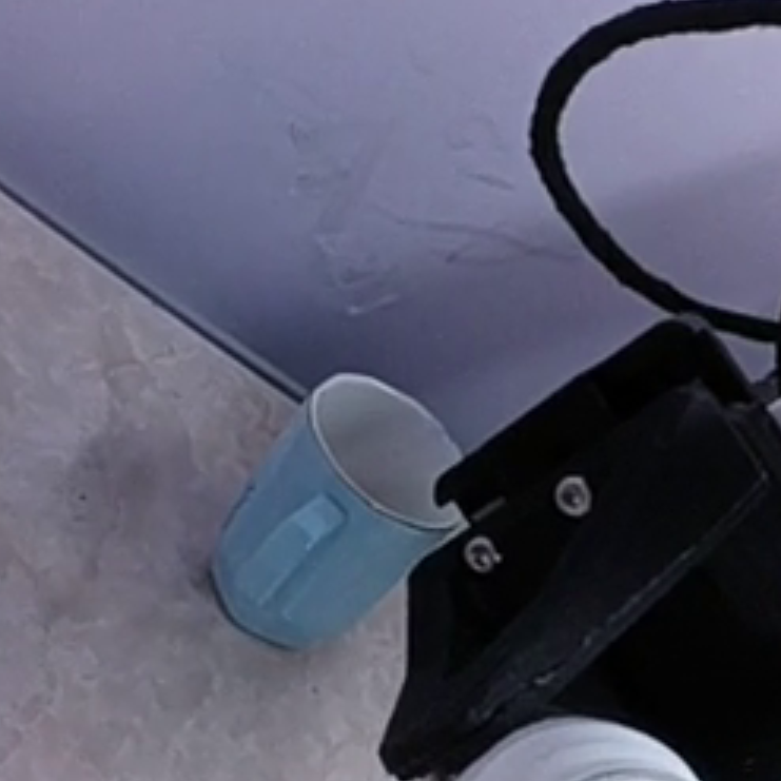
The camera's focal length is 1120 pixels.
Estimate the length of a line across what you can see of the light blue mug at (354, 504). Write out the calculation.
True size ≈ 12.7 cm
Edges: (263, 639), (421, 407)
Apparent size = √((421 − 263)² + (639 − 407)²) = 281 px
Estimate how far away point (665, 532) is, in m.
0.159
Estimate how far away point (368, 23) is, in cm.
62.4
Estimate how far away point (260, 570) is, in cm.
46.3
